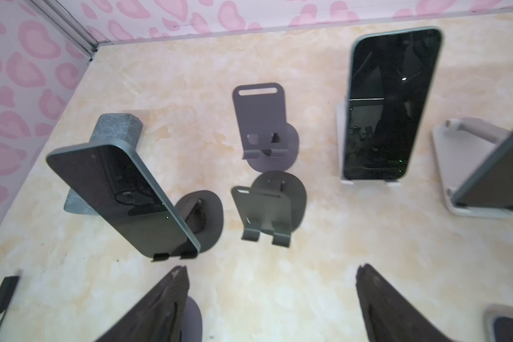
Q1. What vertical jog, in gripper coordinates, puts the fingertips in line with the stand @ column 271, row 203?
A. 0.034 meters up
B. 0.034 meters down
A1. B.

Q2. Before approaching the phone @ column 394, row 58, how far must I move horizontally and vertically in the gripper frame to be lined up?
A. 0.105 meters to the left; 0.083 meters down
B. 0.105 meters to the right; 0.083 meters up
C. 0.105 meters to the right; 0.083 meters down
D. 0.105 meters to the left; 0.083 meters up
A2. B.

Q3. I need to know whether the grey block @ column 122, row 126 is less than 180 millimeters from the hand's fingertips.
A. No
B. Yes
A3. A.

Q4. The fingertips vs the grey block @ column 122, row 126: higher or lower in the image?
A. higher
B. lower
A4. B.

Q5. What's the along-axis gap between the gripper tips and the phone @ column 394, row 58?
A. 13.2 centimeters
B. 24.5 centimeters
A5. A.

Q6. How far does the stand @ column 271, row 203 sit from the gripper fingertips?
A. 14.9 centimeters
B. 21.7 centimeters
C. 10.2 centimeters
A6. C.

